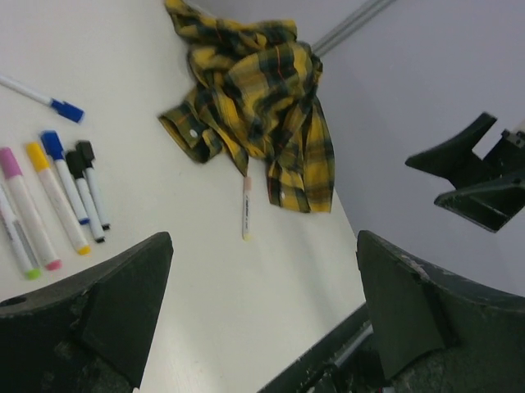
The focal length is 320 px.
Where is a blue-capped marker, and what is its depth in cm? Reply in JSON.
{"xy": [52, 143], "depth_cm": 32.4}
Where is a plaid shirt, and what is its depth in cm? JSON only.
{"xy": [252, 106], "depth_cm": 52.6}
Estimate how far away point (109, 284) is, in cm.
9.0
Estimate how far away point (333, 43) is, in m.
0.91
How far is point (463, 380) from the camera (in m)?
0.07
